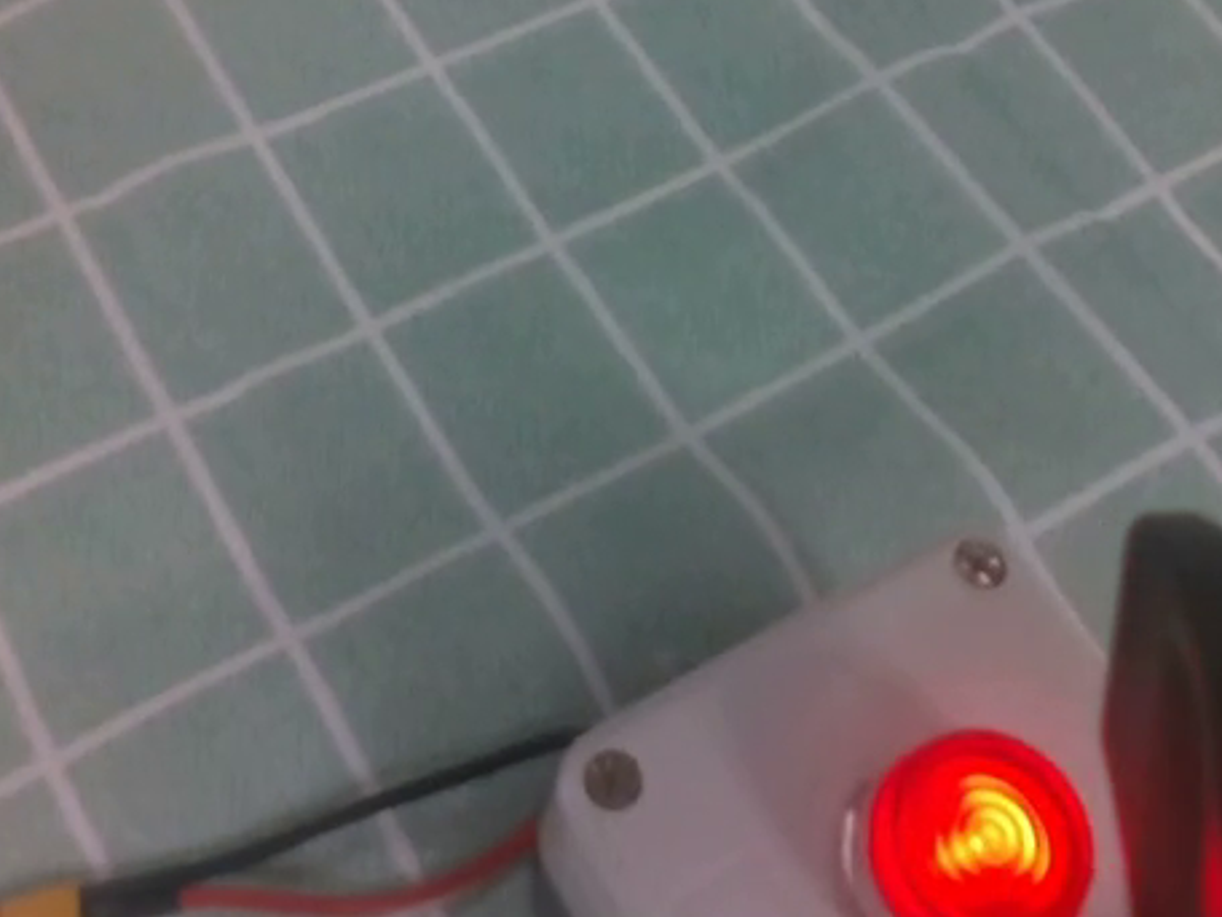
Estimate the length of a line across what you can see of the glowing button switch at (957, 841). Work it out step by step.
Actual size ≈ 2.5 cm
Opposite edges: (866, 841), (1092, 841)
Size in pixels = 1092 - 866 = 226 px
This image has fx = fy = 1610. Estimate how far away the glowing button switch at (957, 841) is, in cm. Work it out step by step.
Distance = focal length · actual size / size in pixels = 1610 · 2.5 / 226 = 17.8 cm
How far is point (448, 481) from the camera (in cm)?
27.7
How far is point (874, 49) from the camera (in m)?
0.335
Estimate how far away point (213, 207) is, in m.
0.299
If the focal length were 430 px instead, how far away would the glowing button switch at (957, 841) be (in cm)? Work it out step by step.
Distance = focal length · actual size / size in pixels = 430 · 2.5 / 226 = 4.8 cm
